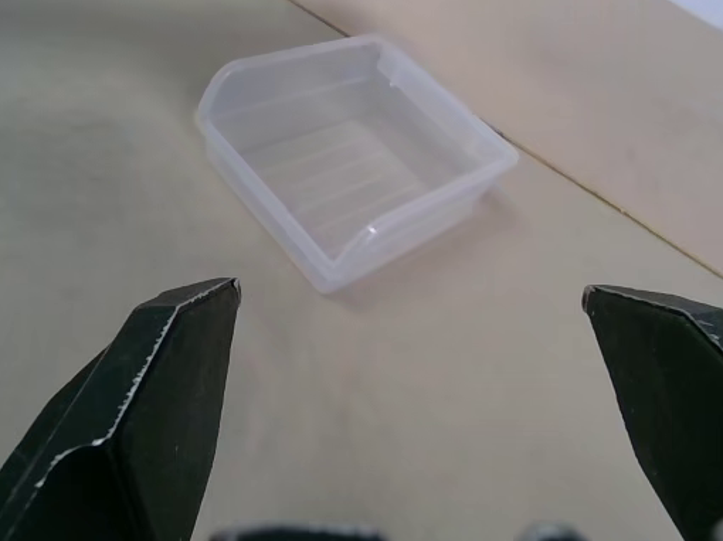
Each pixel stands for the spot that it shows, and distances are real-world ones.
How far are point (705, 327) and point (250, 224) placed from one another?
0.189 m

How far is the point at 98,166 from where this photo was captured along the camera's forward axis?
0.232 meters

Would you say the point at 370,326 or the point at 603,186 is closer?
the point at 370,326

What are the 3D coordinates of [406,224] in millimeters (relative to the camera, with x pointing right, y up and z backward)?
(19, 20, -235)

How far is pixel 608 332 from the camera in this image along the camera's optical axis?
9.5 centimetres

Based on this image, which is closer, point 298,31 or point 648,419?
point 648,419

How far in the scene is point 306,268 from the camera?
8.85 inches

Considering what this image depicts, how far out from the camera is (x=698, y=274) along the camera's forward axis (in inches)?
11.81

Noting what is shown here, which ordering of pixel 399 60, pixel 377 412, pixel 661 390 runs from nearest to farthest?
pixel 661 390 → pixel 377 412 → pixel 399 60

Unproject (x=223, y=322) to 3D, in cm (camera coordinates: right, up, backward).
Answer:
(-2.3, -0.9, -9.5)

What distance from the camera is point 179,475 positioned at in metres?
0.073

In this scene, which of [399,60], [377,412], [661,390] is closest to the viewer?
[661,390]

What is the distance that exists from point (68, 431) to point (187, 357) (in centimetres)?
1.9

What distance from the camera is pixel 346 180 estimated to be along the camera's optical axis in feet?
0.872

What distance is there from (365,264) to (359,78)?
13.0 centimetres

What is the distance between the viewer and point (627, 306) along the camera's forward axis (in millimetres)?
89

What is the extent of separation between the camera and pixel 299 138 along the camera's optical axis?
27.4 cm

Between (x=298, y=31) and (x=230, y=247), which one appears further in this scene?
(x=298, y=31)

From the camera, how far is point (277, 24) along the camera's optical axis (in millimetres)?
340

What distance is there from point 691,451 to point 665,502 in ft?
0.035

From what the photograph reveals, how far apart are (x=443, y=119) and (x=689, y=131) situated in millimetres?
225

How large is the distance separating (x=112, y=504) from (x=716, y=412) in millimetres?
72

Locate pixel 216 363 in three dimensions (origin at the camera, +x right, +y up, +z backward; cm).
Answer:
(-2.4, -1.5, -9.1)
